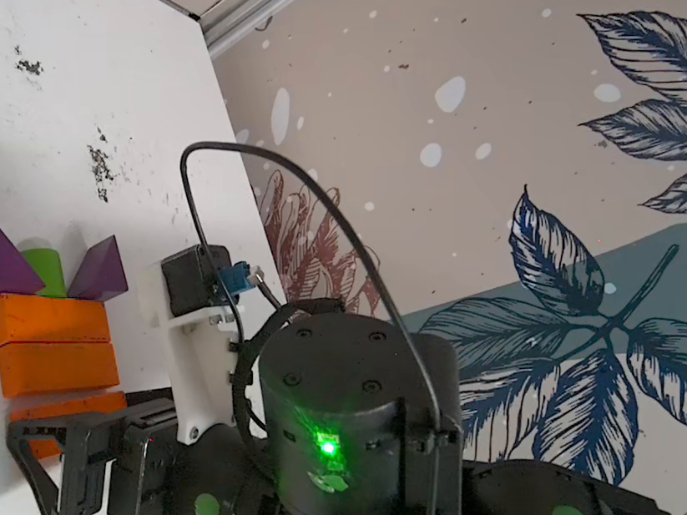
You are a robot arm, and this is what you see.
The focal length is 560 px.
The distance between the lens and the spot at [448, 443] is 20.2 centimeters.
Comparing the spot at [297, 277] with the spot at [633, 55], the object at greater depth is the spot at [297, 277].
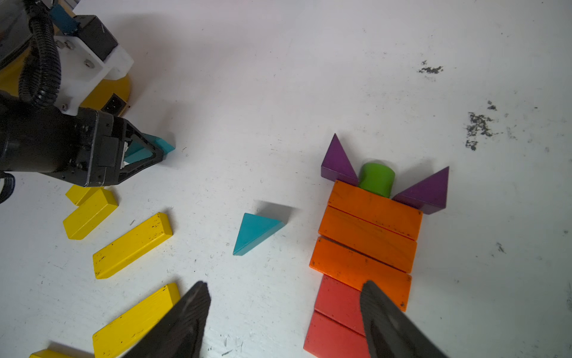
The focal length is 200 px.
The distance between the lens and the spot at [301, 198] is 23.8 centimeters.
Comparing the spot at [149, 298] with the spot at [137, 185], the object at greater depth is the spot at [137, 185].
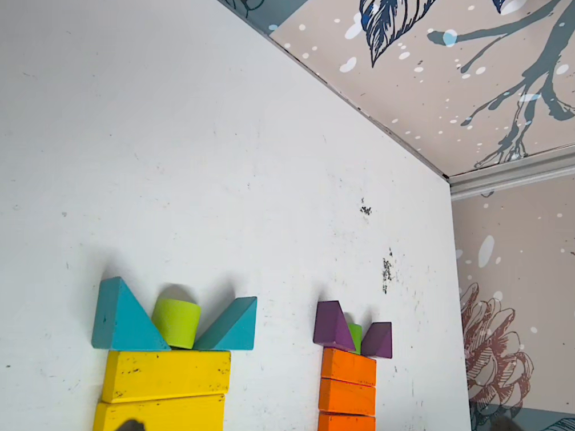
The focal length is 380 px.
The distance between the lens and the spot at [92, 398] is 25.3 centimeters.
Comparing the spot at [552, 404] with the spot at [313, 353], the object at greater depth is the spot at [552, 404].
